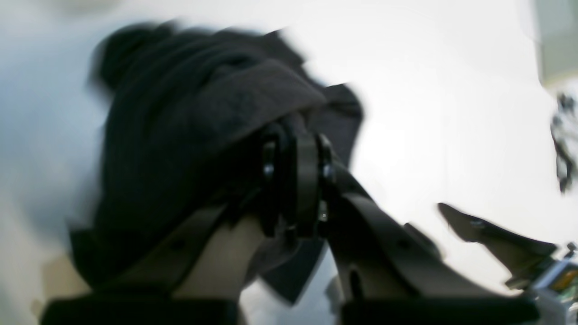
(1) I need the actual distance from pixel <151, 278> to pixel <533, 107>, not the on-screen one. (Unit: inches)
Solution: 23.0
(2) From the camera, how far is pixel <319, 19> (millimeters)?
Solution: 289
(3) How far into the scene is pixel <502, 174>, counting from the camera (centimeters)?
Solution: 37.1
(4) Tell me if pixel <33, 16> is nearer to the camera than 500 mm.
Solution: yes
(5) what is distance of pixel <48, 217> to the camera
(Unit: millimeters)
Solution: 192
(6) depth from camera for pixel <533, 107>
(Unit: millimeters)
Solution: 415
